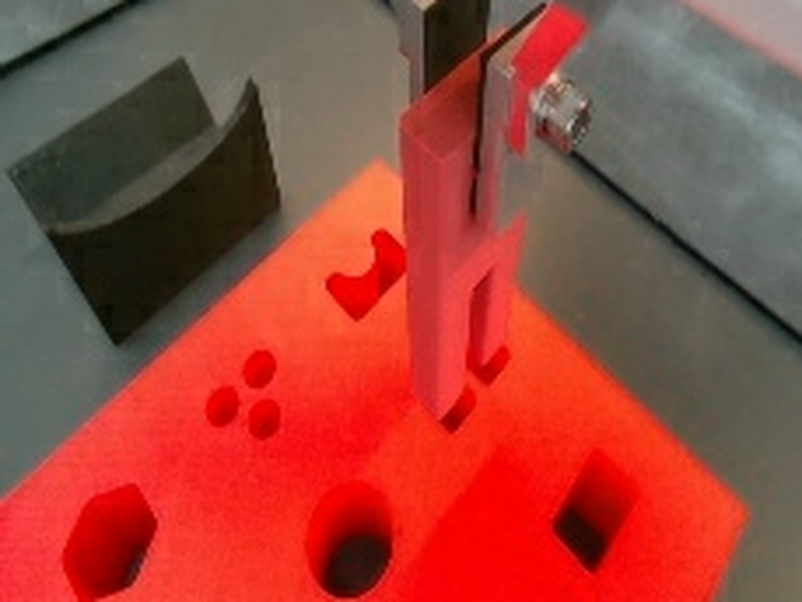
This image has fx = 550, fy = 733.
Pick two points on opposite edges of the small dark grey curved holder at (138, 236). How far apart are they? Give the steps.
Real size: about 10.9 cm
Opposite edges: (112, 102), (212, 258)
Apparent size = sqrt((212 - 112)^2 + (258 - 102)^2) = 185 px
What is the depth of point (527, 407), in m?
0.249
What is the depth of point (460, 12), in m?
0.126
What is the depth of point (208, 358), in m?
0.255
